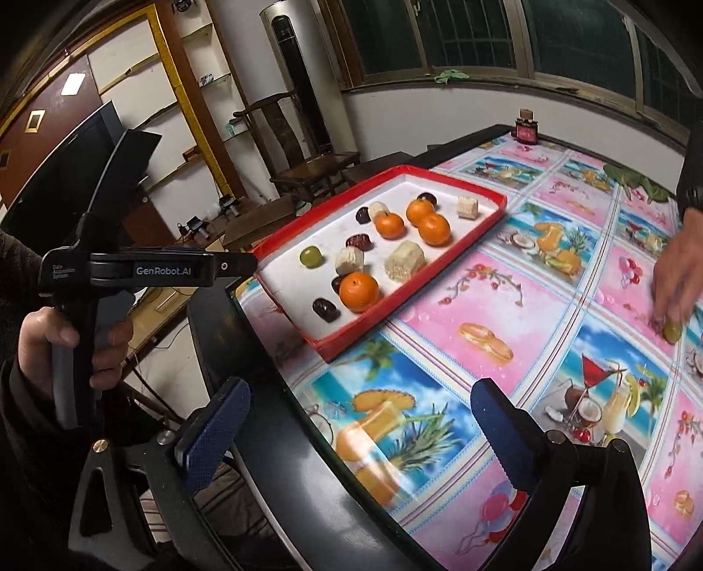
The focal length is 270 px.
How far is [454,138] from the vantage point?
4.446ft

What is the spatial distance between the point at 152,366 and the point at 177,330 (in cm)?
32.0

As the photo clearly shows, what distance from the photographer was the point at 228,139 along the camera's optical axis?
1.54m

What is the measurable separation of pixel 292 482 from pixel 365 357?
121mm

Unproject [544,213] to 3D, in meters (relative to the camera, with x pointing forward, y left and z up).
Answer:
(0.299, -0.260, 0.124)

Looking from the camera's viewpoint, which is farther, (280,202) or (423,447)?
(280,202)

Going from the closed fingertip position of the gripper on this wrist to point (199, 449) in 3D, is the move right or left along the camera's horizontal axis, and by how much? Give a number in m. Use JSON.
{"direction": "left", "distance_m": 0.049}

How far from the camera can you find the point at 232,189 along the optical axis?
1735 millimetres

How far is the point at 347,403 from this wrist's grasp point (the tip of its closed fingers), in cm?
8.5

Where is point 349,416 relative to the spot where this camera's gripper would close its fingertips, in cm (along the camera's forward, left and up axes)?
(6.5, 0.9, -5.1)

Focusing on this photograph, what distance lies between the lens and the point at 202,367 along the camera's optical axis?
26.1 centimetres

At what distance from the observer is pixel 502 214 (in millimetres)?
294

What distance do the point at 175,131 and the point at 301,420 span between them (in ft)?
6.82

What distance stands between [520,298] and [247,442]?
279mm

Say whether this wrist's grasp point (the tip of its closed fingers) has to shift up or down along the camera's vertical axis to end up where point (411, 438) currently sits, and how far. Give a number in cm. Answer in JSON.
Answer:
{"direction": "down", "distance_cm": 6.0}

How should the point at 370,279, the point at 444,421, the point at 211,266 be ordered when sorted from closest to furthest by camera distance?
the point at 211,266 → the point at 444,421 → the point at 370,279

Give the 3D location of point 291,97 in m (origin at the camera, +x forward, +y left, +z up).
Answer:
(1.395, 0.450, 1.376)

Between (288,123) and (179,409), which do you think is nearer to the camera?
(179,409)

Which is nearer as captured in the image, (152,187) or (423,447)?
(423,447)

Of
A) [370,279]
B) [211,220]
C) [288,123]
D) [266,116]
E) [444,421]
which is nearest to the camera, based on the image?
[444,421]

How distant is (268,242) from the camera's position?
347mm

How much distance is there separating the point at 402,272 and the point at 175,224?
2037 mm

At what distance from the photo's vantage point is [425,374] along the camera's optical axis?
0.20 metres

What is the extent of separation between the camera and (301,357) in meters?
0.24

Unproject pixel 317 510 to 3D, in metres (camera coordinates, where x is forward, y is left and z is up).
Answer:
(0.147, 0.029, -0.146)

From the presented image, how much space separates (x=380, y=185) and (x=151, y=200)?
74.83 inches

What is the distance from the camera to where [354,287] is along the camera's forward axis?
0.794ft
